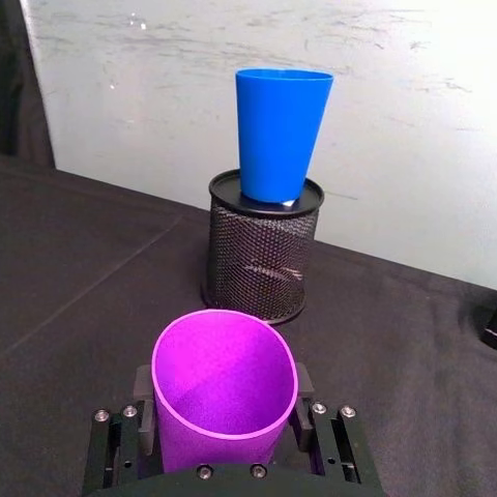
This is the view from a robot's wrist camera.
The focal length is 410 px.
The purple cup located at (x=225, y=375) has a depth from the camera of 0.174 metres.
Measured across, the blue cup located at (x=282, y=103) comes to 0.050 metres.
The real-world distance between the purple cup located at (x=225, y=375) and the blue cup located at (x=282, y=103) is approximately 0.163 metres.
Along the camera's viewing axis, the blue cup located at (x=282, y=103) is 0.243 metres out.
